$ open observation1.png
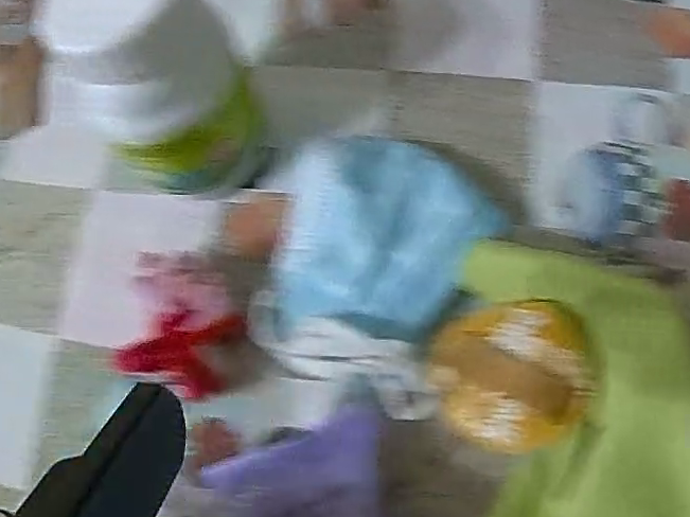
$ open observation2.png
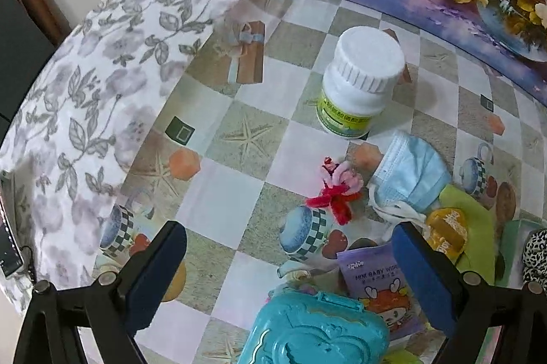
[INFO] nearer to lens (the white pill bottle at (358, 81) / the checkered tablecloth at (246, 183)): white pill bottle
